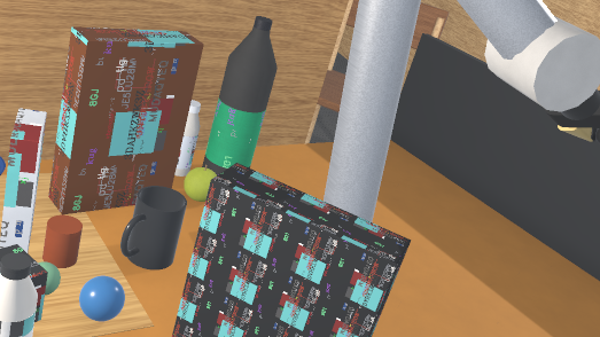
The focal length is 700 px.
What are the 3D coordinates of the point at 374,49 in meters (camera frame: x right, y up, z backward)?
(0.077, 0.124, -0.740)

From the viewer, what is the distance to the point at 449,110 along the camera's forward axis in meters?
1.61

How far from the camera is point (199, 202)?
121.4 cm

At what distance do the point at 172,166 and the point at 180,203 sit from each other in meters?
0.15

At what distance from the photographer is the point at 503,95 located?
1.50 metres

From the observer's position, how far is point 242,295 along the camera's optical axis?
72.9 cm

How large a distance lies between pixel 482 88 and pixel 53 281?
1.02 m

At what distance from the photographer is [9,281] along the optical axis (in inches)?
27.53

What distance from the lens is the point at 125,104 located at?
1.03m

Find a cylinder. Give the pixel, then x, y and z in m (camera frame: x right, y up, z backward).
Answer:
[62, 241], at (-0.320, -0.098, -0.926)

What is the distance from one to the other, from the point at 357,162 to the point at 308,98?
115.6 cm

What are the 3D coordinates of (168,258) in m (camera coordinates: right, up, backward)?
(-0.192, -0.131, -1.009)

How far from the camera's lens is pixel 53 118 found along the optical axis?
1497mm

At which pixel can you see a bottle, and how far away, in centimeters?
[8,321], 70.7 centimeters

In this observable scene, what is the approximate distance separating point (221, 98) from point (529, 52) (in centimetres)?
64.0

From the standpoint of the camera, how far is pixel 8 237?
906mm
